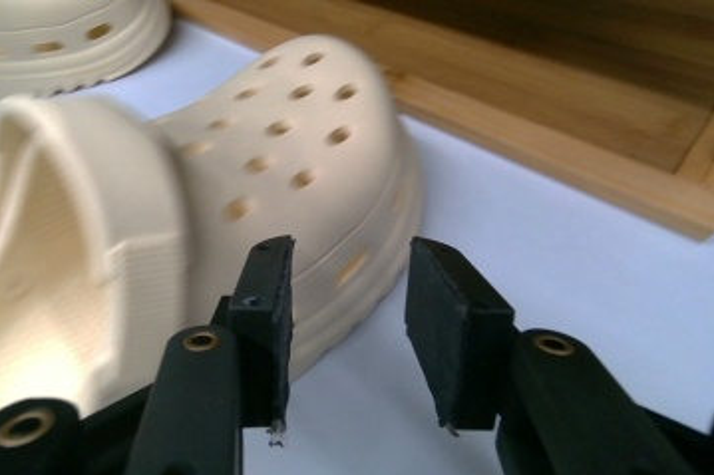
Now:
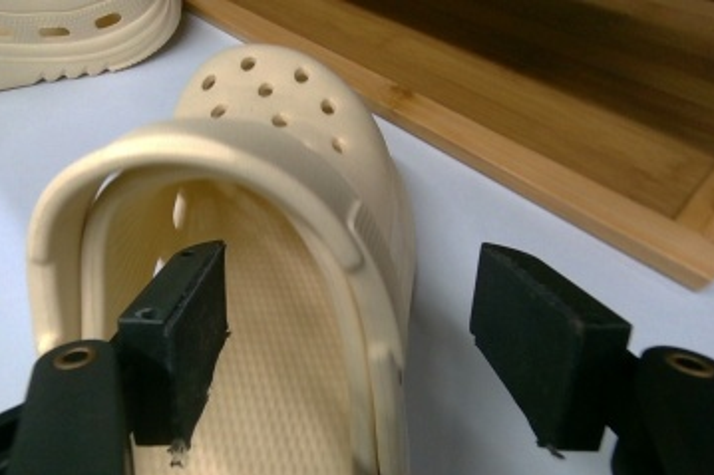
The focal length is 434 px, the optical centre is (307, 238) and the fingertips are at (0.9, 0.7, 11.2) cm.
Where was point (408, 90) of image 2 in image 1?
[401, 73]
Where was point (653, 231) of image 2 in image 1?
[654, 188]
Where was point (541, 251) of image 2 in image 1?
[545, 217]
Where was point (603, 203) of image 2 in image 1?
[603, 165]
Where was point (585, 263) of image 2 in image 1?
[590, 225]
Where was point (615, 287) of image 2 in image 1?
[621, 245]
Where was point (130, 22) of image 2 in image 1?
[121, 31]
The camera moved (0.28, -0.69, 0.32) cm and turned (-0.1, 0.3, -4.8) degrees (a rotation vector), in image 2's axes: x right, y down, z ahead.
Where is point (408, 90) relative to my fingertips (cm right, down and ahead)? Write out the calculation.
Match in image 1: (401, 73)
Lens distortion: small
Corrected for the turn = (401, 73) rotated by (0.1, -0.3, 4.8) degrees = (412, 81)
Disparity in y = 81 - 90 = -9 px, too small to triangulate
Estimated depth ≈ 24.6 cm
Right of the camera = (x - centre x) * depth / focal length = (408 - 307) * 24.6 / 434 = 5.7 cm
Down from the camera = (y - centre y) * depth / focal length = (90 - 238) * 24.6 / 434 = -8.4 cm
From the fingertips = (right, down, depth) - fingertips = (5.7, -8.4, 24.6) - (0.9, 0.7, 11.2) = (4.8, -9.1, 13.4) cm
Between the fingers? no
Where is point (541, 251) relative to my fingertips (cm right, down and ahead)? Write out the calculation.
Match in image 1: (545, 217)
Lens distortion: small
Corrected for the turn = (545, 217) rotated by (0.1, -0.3, 4.8) degrees = (543, 236)
Disparity in y = 236 - 251 = -15 px
Pixels from centre = 236 - 238 = -2 px
Depth = (focal length * move down - pixels from centre * move ahead) / disparity = (434 * (-0.69) - (-2) * 0.32) / (-15) = (-299.46 - (-0.64)) / (-15) = -298.82 / (-15) = 19.9 cm
Right of the camera = (x - centre x) * depth / focal length = (541 - 307) * 19.9 / 434 = 10.7 cm
Down from the camera = (y - centre y) * depth / focal length = (251 - 238) * 19.9 / 434 = 0.6 cm
From the fingertips = (right, down, depth) - fingertips = (10.7, 0.6, 19.9) - (0.9, 0.7, 11.2) = (9.8, -0.1, 8.7) cm
Between the fingers? no
